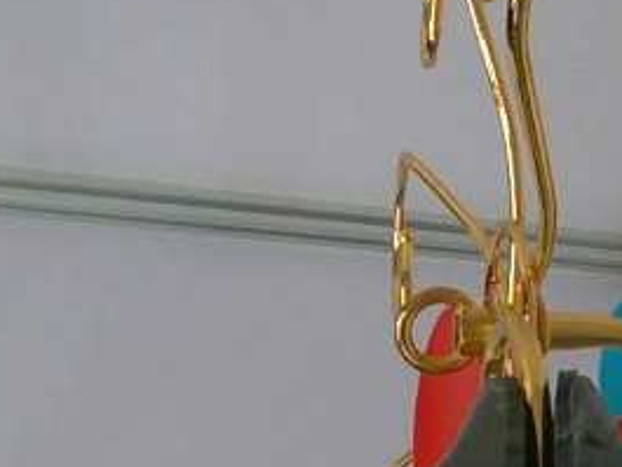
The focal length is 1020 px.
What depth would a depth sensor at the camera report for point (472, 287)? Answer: Close to 91.3 centimetres.
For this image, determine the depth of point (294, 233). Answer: Looks like 92.6 centimetres.
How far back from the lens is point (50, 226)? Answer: That's 92.0 centimetres.
